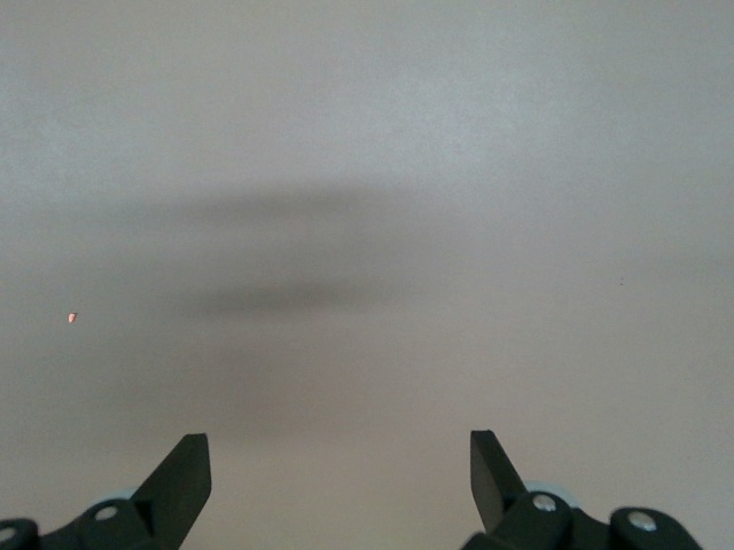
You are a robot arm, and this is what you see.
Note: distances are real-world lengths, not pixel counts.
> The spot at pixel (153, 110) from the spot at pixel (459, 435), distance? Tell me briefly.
Looks like 52.2cm.
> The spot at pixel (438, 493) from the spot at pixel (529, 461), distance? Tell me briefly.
Looks like 12.6cm.
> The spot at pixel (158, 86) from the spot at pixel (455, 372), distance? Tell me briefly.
Looks like 46.3cm.
